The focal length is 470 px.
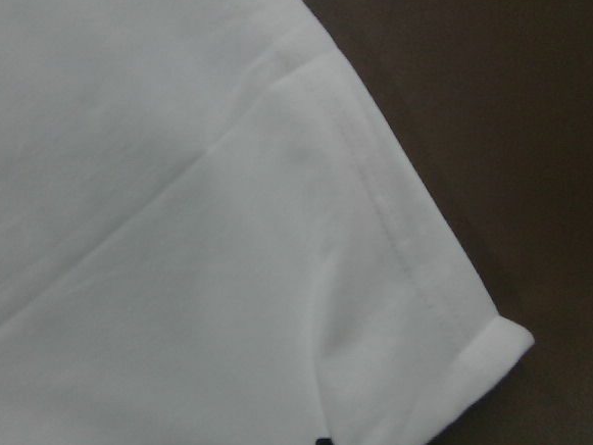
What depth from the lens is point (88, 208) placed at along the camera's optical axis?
189mm

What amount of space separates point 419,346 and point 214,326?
7.7 centimetres

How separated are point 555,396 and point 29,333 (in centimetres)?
20.6

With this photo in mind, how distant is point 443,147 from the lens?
18.1 cm

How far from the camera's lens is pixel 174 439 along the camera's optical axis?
18.4cm

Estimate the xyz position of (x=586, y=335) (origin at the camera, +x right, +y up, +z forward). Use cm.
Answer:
(11.0, -4.3, 17.7)

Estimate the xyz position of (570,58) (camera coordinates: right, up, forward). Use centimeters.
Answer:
(10.5, 6.3, 17.8)

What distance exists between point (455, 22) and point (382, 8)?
0.029 meters

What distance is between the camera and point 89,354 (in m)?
0.188

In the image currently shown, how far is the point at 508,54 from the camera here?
0.588 ft

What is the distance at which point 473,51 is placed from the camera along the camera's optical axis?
0.592 ft

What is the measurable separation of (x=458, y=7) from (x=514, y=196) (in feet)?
0.251

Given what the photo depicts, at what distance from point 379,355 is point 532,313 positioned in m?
0.064

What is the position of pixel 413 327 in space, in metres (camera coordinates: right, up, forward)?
(0.041, -0.037, 0.165)

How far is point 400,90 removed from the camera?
18.2cm

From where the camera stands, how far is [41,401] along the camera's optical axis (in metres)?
0.189

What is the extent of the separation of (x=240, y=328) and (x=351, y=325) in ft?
0.145

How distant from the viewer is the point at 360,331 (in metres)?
0.167
